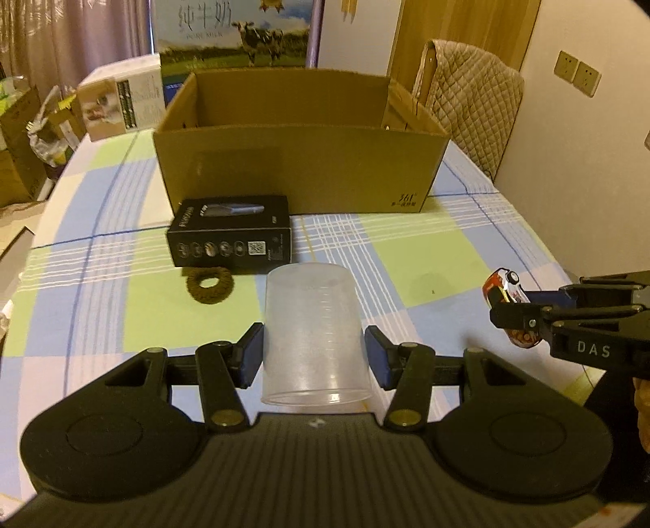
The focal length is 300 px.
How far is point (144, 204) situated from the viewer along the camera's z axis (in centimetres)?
37.5

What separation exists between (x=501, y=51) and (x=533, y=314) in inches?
38.35

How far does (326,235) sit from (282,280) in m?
0.225

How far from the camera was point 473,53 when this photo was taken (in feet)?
2.105

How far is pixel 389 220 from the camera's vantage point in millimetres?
400

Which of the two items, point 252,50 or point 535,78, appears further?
point 535,78

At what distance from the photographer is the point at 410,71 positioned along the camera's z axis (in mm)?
711

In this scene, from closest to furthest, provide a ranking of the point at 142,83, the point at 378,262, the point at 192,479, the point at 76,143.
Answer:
the point at 192,479 < the point at 378,262 < the point at 142,83 < the point at 76,143

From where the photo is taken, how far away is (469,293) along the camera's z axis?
1.092ft

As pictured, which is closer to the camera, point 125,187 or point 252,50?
point 125,187

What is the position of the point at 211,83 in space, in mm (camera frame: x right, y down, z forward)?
(-170, -279, 407)

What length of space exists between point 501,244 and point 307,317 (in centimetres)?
38.5

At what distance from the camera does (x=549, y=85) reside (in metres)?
0.634

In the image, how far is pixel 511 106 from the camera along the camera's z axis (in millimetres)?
771

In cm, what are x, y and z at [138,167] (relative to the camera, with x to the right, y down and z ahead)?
(-29.8, -15.2, 42.7)

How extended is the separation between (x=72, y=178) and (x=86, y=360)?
360 millimetres

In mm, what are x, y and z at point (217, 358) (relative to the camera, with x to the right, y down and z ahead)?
(-32, 32, 89)

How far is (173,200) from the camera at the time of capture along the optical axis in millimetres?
335

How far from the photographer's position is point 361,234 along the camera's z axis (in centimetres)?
37.8

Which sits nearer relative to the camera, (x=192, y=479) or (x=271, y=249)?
(x=192, y=479)

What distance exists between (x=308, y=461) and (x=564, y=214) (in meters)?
1.041

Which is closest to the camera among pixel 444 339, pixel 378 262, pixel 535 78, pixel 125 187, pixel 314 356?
pixel 314 356

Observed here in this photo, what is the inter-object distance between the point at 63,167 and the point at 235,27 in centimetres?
87.7
